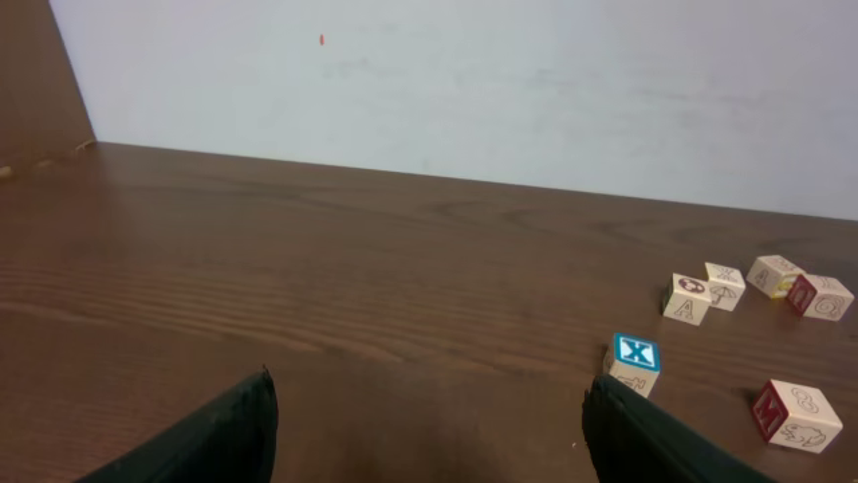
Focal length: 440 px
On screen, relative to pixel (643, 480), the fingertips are higher.
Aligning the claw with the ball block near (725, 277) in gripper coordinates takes 0.266 m right and 0.128 m down.
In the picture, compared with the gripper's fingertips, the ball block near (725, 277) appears higher.
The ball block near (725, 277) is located 0.399 m from the end effector's fingertips.
